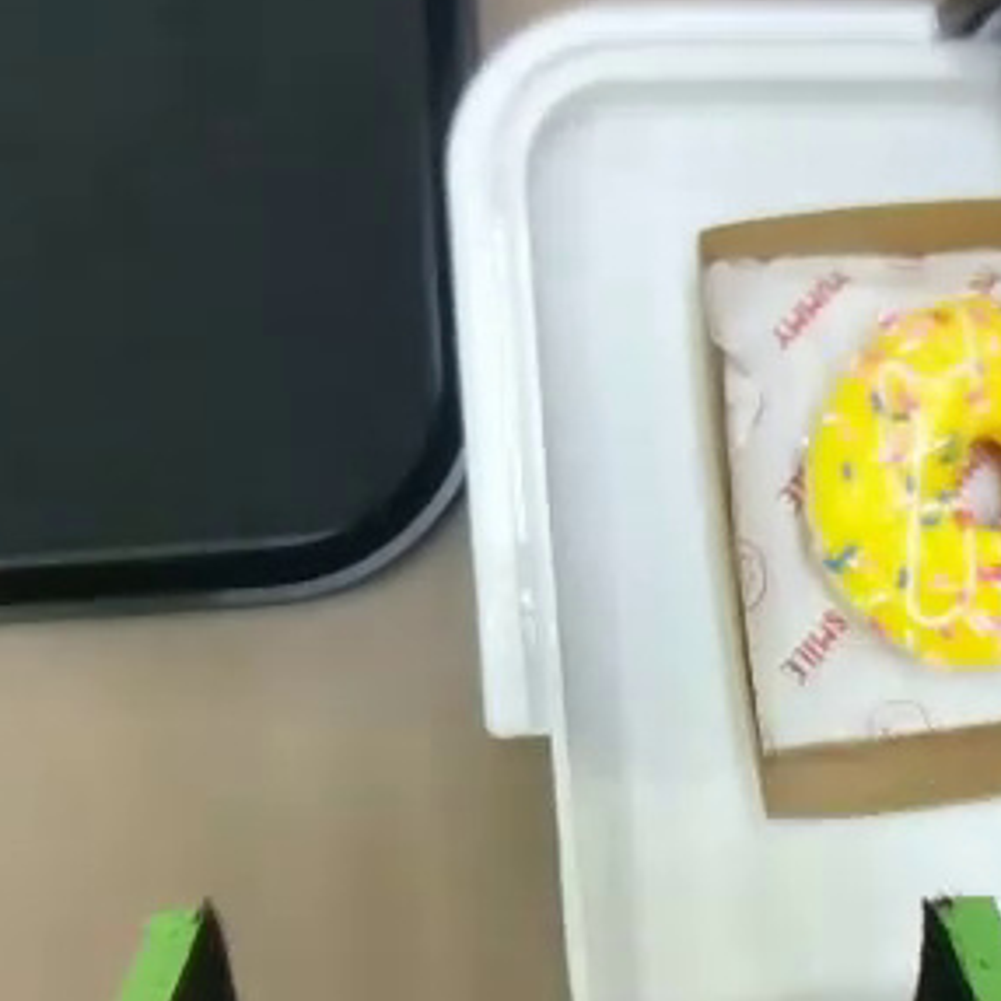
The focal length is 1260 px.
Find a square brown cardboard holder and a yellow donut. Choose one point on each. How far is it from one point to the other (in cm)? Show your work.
Square brown cardboard holder: pixel (883, 775), depth ≈ 31.1 cm
Yellow donut: pixel (960, 379), depth ≈ 29.3 cm
Gap in the image plane ≈ 9.9 cm
Depth gap = 31.1 - 29.3 = 1.8 cm
Distance = sqrt(gap in the image plane^2 + depth gap^2) = sqrt(9.9^2 + 1.8^2) = 10.1 cm
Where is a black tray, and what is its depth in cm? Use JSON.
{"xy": [61, 50], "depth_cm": 31.0}
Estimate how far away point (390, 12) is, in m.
0.32
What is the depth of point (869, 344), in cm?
30.4
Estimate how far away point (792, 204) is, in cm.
32.8
